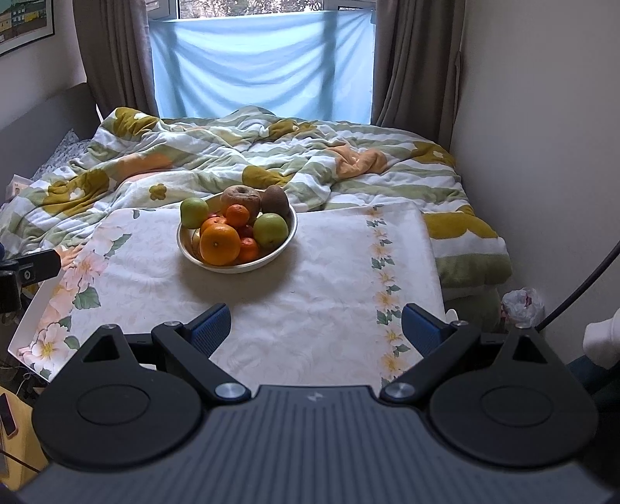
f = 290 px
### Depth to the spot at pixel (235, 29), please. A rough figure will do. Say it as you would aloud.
one hundred twenty-one centimetres

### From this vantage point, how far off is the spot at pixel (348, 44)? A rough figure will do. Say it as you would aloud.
one hundred twenty-seven centimetres

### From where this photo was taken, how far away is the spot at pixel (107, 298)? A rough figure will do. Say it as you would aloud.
thirty-six centimetres

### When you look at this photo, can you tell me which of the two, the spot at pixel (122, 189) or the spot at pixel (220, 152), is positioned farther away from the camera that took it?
the spot at pixel (220, 152)

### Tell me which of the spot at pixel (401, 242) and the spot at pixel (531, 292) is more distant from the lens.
the spot at pixel (531, 292)

